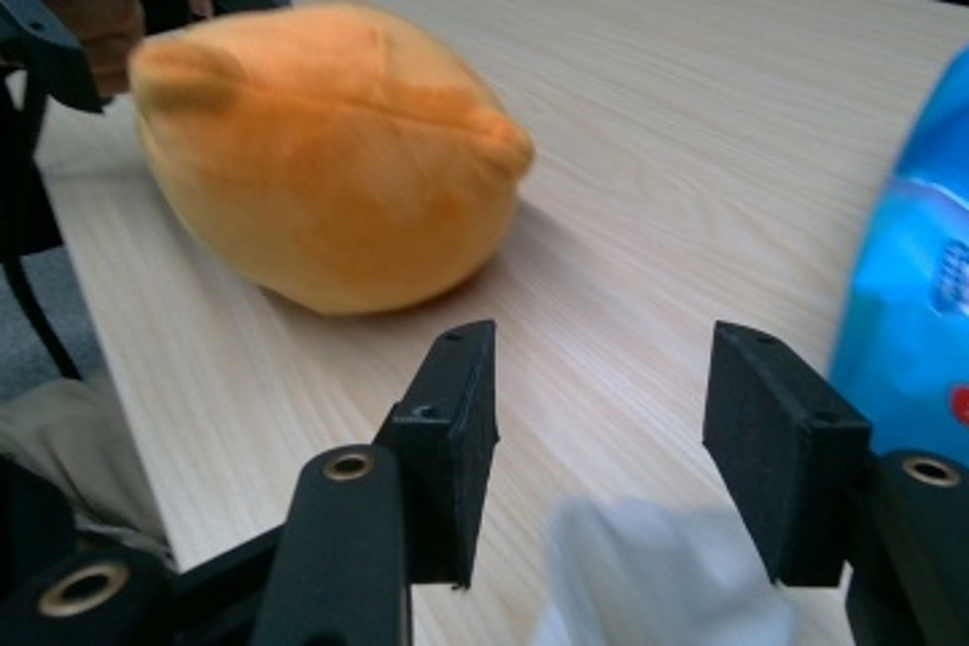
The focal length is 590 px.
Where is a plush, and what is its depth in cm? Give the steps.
Position in the image: (337, 149)
Edges: (159, 180), (525, 137)
Size in the image = √((525 - 159)² + (180 - 137)²) = 369 px
Real size ≈ 12.3 cm
Depth = focal length · real size / size in the image = 590 · 12.3 / 369 = 19.7 cm
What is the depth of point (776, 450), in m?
0.076
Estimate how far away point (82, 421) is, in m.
0.333
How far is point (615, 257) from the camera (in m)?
0.255
